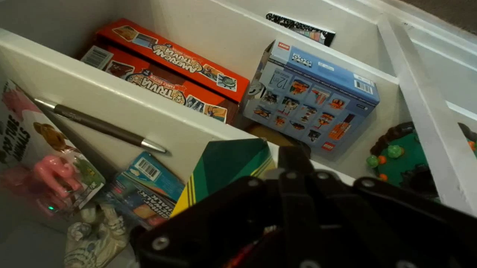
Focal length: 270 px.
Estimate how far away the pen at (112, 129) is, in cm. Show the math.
Real span ≈ 14.0 cm
Endpoints: (34, 99), (171, 153)
Span in the image = √((171 - 34)² + (153 - 99)²) = 147 px
Distance = focal length × real span / span in the image = 270 × 14.0 / 147 = 25.7 cm
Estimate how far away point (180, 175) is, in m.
0.295
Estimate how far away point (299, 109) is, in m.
0.467
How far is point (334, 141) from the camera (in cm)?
49.4
